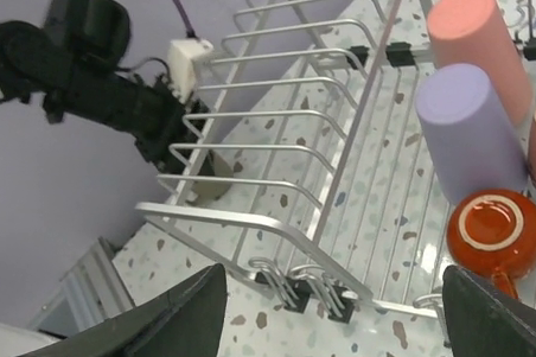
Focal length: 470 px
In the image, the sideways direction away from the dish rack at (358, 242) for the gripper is left.
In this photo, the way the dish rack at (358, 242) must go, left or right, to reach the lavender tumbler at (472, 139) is right.
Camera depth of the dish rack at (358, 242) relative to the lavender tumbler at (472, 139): farther.
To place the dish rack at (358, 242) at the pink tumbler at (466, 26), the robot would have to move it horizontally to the right in the image.
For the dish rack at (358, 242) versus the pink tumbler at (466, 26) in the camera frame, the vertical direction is down.
